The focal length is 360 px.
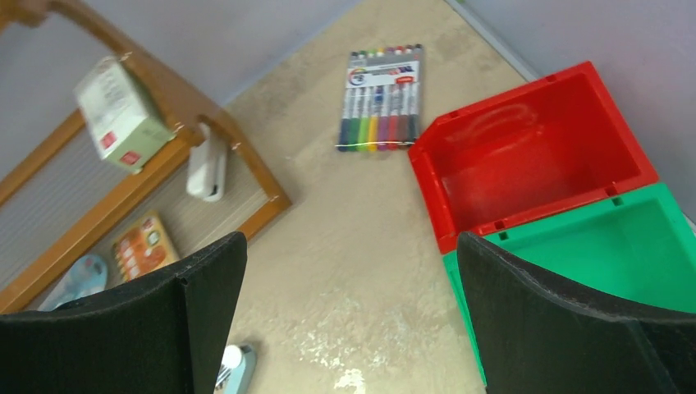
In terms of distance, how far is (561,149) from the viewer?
14.68 inches

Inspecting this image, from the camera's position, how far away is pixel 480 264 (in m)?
0.123

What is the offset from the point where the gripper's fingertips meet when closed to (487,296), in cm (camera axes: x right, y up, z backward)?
(4.5, -1.6, 3.3)

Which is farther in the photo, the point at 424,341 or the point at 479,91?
the point at 479,91

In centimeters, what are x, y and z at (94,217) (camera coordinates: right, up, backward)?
(-24.9, -1.4, -33.8)

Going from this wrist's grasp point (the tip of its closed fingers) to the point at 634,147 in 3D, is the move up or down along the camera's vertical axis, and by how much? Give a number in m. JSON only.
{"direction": "up", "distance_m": 0.060}

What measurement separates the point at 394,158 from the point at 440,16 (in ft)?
0.668

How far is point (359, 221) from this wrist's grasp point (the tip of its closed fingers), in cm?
27.4

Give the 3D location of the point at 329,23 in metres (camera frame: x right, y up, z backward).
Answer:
(-0.037, 0.261, -0.516)

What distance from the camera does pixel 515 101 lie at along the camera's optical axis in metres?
0.331

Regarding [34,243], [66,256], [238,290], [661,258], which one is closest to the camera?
[238,290]

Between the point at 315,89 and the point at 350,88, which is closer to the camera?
the point at 350,88

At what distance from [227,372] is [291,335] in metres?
0.080

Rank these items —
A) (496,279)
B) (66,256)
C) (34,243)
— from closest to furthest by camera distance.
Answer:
(496,279) < (66,256) < (34,243)

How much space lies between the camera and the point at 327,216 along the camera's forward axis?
438 millimetres

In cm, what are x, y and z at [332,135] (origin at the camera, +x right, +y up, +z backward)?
(-2.8, 8.7, -46.5)

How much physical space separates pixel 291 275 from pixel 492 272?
13.72 inches

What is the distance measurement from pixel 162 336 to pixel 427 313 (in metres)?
0.326

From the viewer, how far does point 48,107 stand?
376 millimetres

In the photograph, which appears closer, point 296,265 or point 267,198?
point 296,265

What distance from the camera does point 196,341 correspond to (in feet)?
0.336

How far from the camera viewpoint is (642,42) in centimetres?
27.9

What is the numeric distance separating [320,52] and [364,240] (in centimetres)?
27.9

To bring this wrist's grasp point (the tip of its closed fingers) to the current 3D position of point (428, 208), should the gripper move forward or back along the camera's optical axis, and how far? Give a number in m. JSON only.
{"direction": "forward", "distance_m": 0.218}

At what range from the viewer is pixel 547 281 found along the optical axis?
9.2 centimetres

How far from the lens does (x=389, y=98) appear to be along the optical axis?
0.438 m

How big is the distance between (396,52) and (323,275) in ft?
0.966
